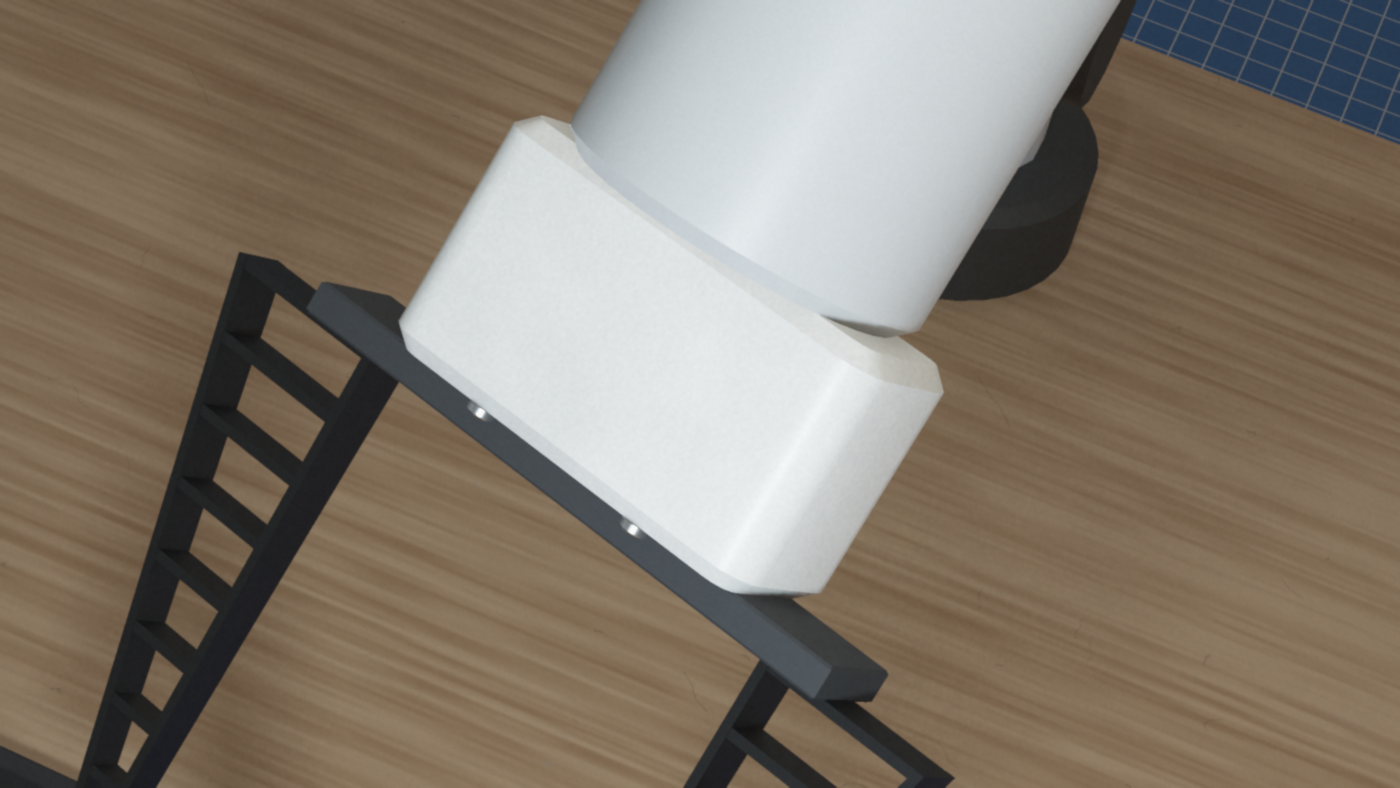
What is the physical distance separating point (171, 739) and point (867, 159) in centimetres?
16.6

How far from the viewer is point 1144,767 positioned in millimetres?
934

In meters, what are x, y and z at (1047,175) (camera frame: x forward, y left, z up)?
(1.029, -0.094, 0.059)

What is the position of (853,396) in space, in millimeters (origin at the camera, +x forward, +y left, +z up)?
(571, -23, 0)

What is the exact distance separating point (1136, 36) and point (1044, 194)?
153.4cm

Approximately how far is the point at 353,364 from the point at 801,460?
423mm

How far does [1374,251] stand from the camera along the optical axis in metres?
1.086

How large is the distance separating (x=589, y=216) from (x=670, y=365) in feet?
0.092

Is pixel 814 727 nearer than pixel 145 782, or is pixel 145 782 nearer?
pixel 145 782

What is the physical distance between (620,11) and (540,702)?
262 mm

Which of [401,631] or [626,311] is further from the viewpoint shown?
[401,631]

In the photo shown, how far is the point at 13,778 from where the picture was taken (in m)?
0.850

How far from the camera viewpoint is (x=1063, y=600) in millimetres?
969

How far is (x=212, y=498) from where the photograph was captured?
0.638 m

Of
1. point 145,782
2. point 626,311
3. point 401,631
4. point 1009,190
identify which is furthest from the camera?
point 1009,190

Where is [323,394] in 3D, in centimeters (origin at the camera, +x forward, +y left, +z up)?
(63.4, 6.3, 0.0)

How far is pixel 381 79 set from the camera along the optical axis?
1061mm

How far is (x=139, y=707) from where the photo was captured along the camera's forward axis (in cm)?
64.3

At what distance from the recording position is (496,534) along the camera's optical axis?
3.116 ft

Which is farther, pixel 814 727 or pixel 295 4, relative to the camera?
pixel 295 4

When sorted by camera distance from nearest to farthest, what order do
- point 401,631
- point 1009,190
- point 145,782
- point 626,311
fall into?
point 626,311, point 145,782, point 401,631, point 1009,190

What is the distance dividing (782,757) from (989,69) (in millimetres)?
110

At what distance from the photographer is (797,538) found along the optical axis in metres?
0.580
